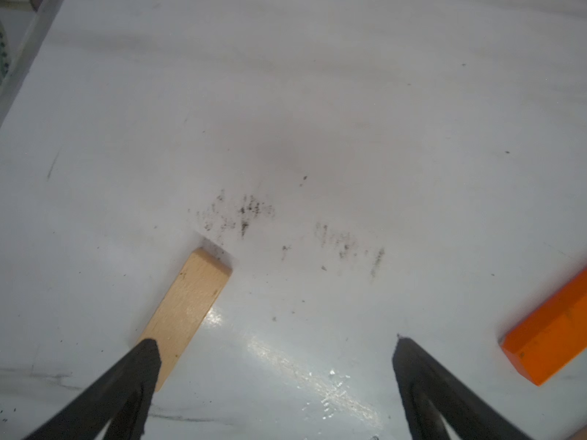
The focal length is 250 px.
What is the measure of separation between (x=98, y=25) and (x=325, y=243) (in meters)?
0.21

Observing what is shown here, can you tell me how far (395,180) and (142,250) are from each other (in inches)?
7.22

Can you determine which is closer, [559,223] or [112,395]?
[112,395]

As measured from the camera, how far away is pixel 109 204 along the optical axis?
0.16 metres

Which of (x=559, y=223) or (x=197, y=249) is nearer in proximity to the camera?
(x=197, y=249)

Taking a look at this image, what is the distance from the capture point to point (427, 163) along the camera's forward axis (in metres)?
0.18

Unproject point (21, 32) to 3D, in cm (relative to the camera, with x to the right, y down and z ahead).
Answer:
(-22.7, -14.6, 18.6)

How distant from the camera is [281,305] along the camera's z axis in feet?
0.58

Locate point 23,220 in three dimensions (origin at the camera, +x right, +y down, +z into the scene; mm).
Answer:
(-187, 1, 158)

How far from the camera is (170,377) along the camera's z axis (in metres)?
0.17

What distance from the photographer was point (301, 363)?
182mm

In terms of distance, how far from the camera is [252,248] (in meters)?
0.17

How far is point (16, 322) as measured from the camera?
163 mm

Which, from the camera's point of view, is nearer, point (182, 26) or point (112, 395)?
point (112, 395)

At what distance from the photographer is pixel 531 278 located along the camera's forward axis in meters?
0.19

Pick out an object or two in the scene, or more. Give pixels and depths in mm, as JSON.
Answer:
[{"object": "lone beige block", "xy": [188, 316], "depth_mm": 157}]

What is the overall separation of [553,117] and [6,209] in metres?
0.39

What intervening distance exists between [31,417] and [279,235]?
21.7cm
